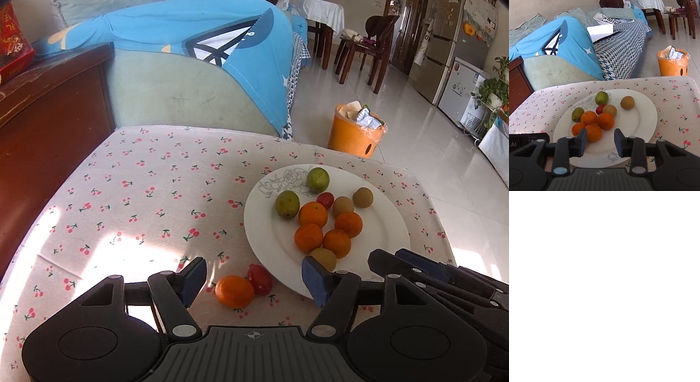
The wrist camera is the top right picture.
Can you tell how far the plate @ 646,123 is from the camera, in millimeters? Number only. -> 210
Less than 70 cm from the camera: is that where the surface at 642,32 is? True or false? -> false
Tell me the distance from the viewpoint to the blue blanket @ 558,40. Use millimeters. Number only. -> 355
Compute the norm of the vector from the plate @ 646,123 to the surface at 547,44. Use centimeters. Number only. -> 36.0
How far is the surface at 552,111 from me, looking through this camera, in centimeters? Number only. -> 35.3
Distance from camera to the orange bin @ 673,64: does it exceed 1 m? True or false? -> false
